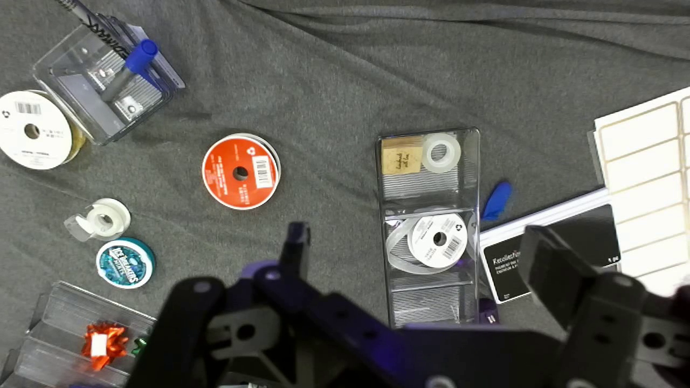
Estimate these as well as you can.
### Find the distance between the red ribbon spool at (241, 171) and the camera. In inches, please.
Its depth is about 20.9 inches.

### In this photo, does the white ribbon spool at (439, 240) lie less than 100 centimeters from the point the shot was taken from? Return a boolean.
True

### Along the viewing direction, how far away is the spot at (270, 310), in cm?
Its depth is about 10.7 centimeters.

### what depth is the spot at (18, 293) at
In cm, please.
Close to 59.7 centimeters.

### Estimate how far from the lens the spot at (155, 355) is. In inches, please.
I'd say 3.3 inches.

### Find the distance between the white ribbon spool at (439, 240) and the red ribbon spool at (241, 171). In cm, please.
That's roughly 29.5 centimeters.

